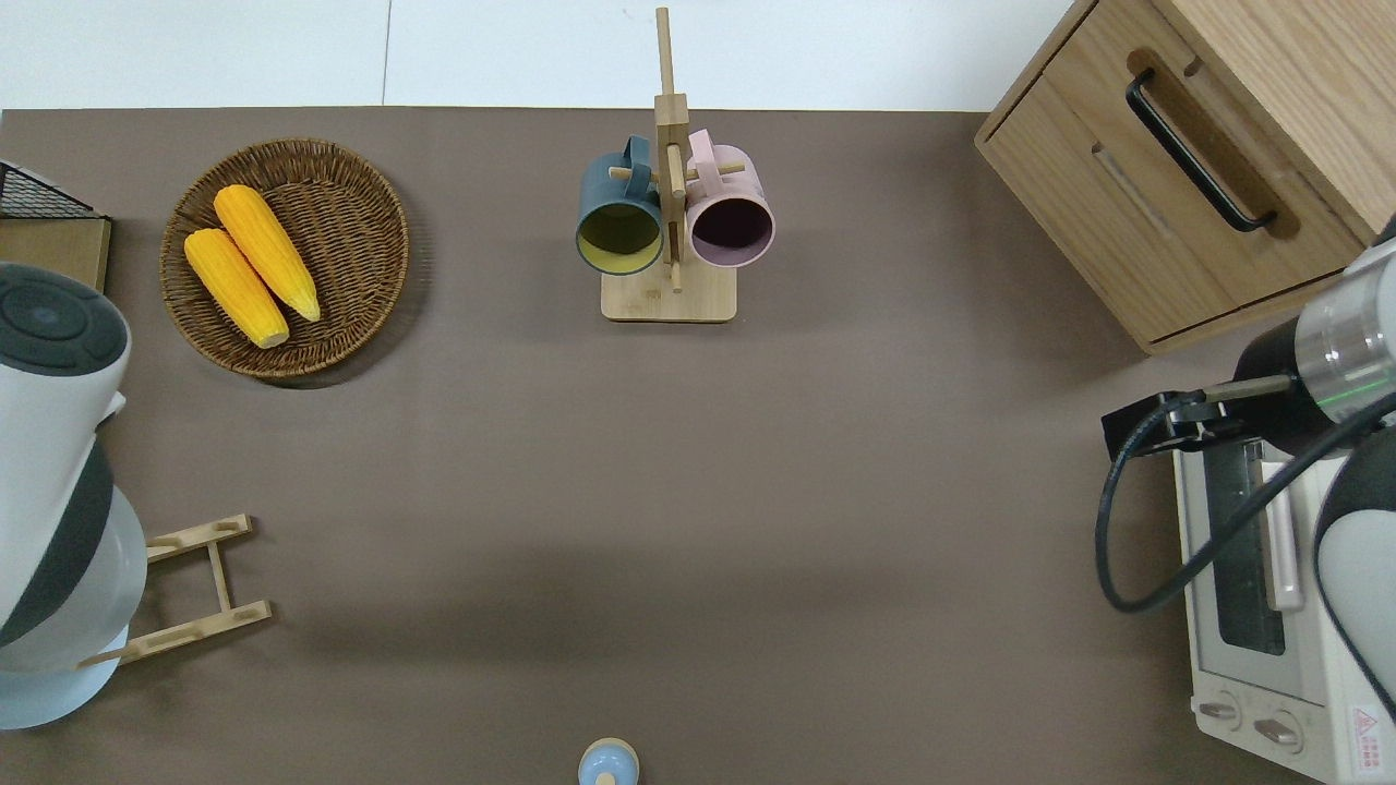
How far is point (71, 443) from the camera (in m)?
0.356
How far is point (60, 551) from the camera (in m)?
0.346
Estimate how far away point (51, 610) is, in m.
0.353
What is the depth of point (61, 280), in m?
0.366
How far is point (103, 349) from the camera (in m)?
0.362
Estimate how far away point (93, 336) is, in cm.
36.0
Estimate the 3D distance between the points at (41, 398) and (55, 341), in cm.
2.7
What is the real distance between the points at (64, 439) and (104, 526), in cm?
5.0
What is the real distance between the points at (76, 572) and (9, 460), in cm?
6.2
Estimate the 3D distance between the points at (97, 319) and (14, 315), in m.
0.032
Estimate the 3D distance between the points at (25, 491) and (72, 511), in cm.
2.4
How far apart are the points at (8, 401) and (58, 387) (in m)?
0.018
